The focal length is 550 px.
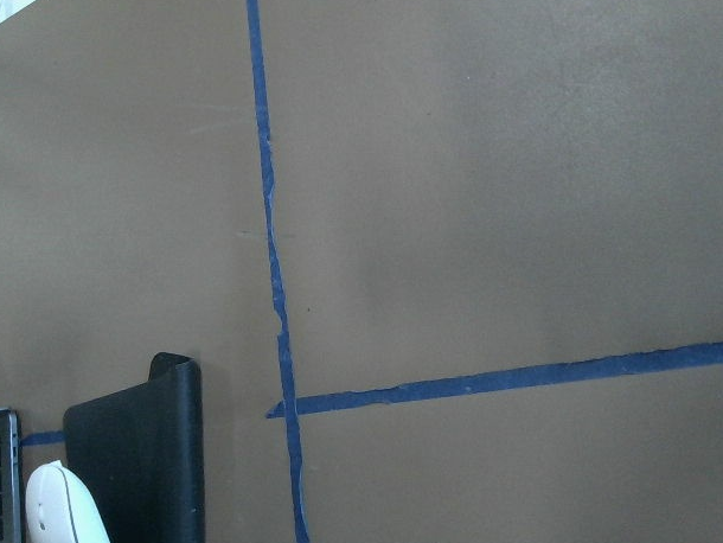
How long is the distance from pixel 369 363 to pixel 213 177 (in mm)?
178

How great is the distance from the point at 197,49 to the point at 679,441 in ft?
1.31

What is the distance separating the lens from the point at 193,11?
421 mm

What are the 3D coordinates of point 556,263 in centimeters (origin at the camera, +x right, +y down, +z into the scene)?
(10.0, -0.4, 28.1)

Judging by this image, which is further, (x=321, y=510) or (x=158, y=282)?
(x=158, y=282)

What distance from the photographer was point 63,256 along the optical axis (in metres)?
0.46

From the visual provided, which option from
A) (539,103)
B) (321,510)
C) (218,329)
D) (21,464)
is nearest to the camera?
(539,103)

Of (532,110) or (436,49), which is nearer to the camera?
(532,110)

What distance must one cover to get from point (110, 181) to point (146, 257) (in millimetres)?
78

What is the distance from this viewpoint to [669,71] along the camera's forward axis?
0.27 metres

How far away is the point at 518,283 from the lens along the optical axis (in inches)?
11.33

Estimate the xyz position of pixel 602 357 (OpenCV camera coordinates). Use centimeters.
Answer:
(11.7, 4.2, 26.5)

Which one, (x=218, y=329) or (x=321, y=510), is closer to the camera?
(x=321, y=510)

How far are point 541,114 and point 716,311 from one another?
0.13 metres

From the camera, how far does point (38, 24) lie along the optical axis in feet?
1.68

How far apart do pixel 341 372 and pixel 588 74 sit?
0.21m

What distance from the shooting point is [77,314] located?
1.439 feet

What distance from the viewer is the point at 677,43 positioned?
0.27 m

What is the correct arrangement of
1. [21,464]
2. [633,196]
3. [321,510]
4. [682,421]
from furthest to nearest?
[21,464], [321,510], [633,196], [682,421]

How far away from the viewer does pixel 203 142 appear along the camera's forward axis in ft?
1.31

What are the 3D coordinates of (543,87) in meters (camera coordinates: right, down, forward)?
(0.098, -0.099, 0.295)

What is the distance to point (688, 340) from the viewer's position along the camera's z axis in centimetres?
25.0

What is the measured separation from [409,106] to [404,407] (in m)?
0.18
